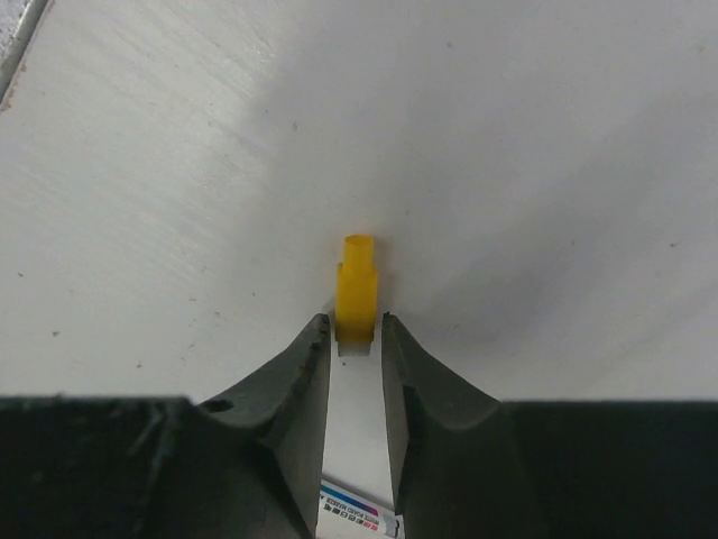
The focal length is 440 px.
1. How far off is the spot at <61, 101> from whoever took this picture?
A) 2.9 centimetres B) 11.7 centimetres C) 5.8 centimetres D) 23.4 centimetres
B) 11.7 centimetres
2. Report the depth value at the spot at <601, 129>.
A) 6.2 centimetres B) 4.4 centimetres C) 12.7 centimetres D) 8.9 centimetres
C) 12.7 centimetres
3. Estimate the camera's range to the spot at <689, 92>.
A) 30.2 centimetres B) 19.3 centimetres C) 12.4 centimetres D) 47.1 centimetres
C) 12.4 centimetres
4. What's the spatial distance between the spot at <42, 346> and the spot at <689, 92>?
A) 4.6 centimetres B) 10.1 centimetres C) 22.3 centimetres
C) 22.3 centimetres
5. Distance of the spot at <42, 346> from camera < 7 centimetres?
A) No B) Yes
A) No
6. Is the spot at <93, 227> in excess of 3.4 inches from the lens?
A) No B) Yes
B) Yes
